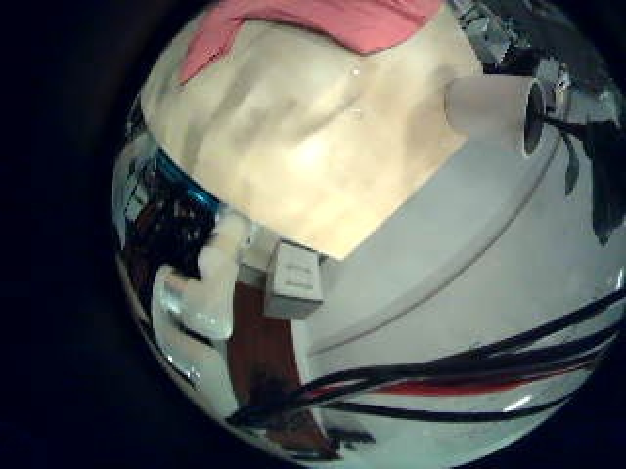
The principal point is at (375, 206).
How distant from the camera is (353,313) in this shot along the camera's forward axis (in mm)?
854

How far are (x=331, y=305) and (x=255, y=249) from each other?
3.008ft

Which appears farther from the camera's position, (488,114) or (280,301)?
(280,301)

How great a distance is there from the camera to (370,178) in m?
0.36

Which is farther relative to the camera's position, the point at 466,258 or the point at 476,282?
the point at 466,258

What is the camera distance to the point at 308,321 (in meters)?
1.07

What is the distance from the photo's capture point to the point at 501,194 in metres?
0.62

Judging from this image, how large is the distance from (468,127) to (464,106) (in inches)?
2.13

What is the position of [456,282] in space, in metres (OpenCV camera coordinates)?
(0.379, 0.355, 0.582)

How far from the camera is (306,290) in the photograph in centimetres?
96.2

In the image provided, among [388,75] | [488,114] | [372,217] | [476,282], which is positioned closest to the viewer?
[488,114]

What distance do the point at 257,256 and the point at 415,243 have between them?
1.53 m

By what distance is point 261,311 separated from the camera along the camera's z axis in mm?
900

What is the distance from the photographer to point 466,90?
0.23 metres

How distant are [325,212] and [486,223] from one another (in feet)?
2.40

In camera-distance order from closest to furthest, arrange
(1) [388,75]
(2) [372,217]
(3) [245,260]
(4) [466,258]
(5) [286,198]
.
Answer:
(1) [388,75]
(5) [286,198]
(2) [372,217]
(4) [466,258]
(3) [245,260]

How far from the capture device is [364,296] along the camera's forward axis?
87.0cm

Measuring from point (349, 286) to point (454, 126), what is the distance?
1118mm

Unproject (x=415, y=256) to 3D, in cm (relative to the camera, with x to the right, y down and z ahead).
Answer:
(22.8, 28.7, 79.2)

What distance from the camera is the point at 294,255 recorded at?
1.11 metres

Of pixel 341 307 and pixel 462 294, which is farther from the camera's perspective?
pixel 341 307

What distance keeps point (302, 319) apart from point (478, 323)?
140.6cm

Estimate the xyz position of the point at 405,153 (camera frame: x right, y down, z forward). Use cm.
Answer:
(7.7, -13.4, 35.5)
